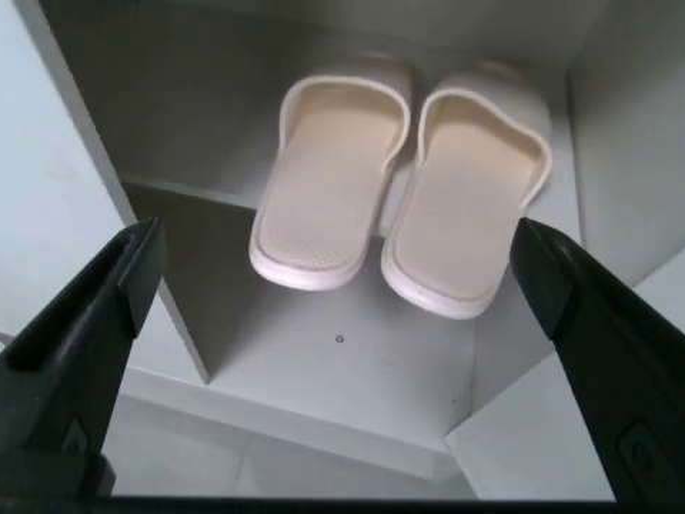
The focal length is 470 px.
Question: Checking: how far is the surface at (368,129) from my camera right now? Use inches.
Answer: 13.4 inches

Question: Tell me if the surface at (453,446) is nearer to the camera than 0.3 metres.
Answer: No

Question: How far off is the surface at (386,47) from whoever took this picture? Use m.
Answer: 0.414 metres

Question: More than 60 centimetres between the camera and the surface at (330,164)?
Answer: No

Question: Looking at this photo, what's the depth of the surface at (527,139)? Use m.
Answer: 0.326 metres

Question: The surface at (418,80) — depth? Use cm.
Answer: 38.9 centimetres

